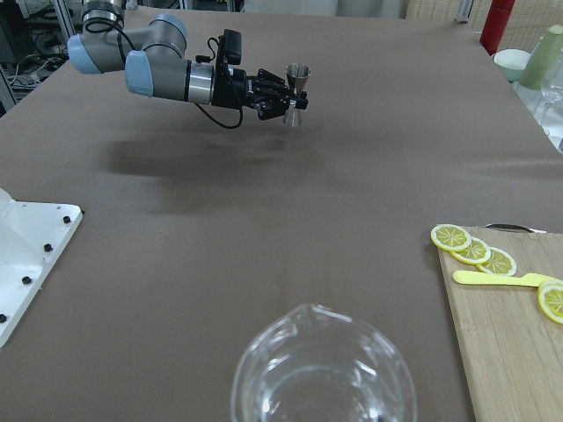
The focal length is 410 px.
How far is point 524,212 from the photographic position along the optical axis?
69.8 centimetres

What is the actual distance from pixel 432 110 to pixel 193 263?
2.207ft

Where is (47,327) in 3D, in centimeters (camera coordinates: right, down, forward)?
(-30.4, 15.3, 52.6)

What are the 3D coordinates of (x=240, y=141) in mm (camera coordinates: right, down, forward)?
(-87, -143, 847)

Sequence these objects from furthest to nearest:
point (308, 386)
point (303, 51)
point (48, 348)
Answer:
point (303, 51)
point (48, 348)
point (308, 386)

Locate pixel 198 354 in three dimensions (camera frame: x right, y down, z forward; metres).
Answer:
(-0.104, 0.179, 0.501)

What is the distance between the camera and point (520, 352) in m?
0.490

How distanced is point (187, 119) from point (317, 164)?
0.324 m

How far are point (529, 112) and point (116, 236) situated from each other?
36.76 inches

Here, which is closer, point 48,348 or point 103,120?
point 48,348

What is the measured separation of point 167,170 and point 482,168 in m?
0.605

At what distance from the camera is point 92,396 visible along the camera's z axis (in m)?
0.463

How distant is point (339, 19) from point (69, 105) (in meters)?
0.933

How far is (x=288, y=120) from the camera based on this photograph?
871 millimetres

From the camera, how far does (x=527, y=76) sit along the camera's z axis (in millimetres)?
1076

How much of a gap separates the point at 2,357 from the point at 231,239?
330 millimetres

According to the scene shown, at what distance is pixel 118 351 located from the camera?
502 mm

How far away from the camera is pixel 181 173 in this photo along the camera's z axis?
76.4 cm

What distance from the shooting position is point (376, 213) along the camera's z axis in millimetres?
693

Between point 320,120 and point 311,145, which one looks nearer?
point 311,145

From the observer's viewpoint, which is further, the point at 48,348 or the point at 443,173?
the point at 443,173

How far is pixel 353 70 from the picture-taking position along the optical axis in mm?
1107

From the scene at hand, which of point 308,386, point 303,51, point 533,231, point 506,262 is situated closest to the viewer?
point 308,386
